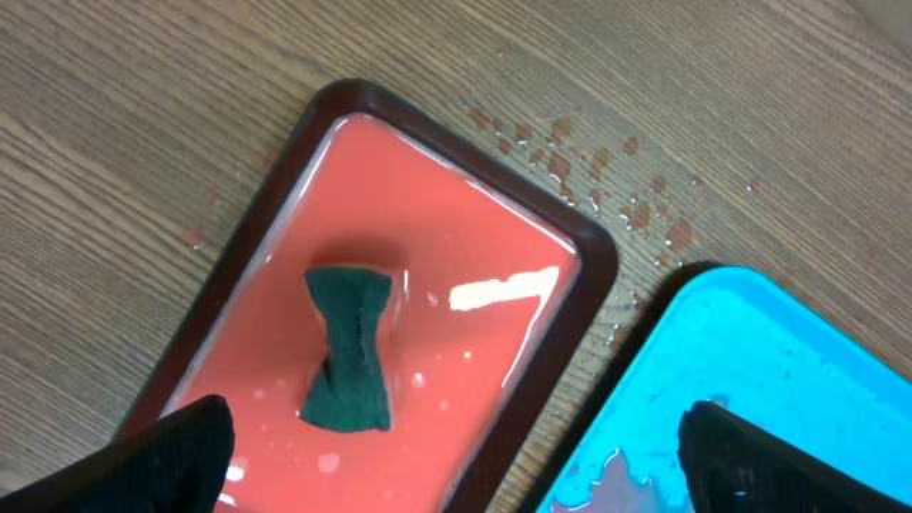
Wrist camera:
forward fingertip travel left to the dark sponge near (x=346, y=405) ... 12 cm
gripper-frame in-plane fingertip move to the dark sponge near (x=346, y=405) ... left 6 cm and down 11 cm
